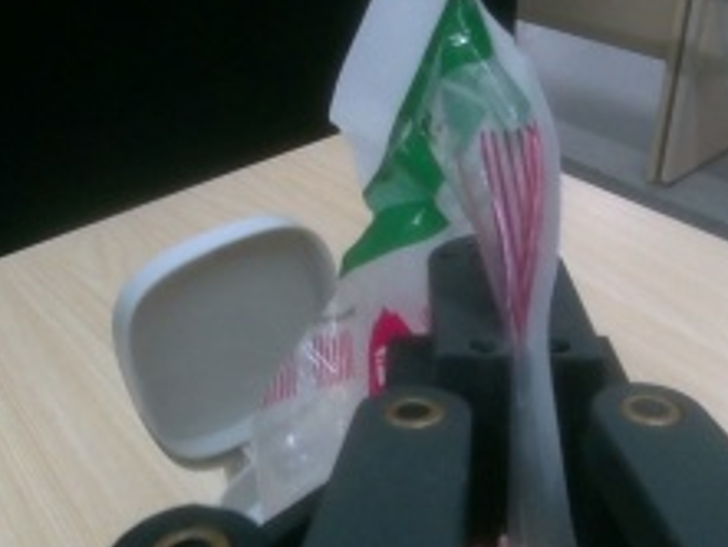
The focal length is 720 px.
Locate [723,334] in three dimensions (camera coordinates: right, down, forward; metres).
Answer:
(0.225, 0.038, 0.434)

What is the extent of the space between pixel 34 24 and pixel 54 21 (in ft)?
0.062

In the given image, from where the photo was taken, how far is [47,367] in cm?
45.0

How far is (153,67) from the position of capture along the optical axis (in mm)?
807

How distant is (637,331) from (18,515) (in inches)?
14.04

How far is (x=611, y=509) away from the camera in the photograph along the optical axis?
6.5 centimetres

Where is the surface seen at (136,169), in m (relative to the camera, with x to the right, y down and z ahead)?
(-0.261, -0.121, 0.850)

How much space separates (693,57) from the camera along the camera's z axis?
164.6 cm

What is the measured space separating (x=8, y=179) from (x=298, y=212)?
367 millimetres

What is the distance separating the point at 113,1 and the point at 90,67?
2.84 inches

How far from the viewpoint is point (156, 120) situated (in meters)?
0.837

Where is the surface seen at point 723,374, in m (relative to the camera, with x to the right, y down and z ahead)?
(0.210, 0.059, 0.406)

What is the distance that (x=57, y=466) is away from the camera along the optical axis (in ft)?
1.270

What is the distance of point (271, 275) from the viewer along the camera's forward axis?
0.234 meters

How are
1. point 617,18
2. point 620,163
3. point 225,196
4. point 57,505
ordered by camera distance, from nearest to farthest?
point 57,505 < point 225,196 < point 617,18 < point 620,163

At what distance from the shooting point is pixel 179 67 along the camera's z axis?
0.825 metres

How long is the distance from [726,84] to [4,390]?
188.7 cm

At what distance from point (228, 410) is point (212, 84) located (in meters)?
0.682

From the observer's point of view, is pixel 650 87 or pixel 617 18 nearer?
pixel 617 18

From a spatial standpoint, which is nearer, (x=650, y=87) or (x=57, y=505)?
(x=57, y=505)

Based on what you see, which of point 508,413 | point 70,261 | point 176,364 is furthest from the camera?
point 70,261

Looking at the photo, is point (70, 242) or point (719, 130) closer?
point (70, 242)

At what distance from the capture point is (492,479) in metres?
0.079
